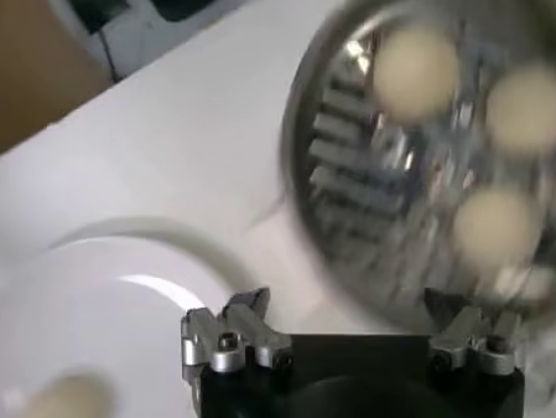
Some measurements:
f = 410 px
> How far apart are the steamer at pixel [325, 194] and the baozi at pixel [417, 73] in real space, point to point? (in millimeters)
128 millimeters.
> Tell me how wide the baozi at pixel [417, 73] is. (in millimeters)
77 millimeters.
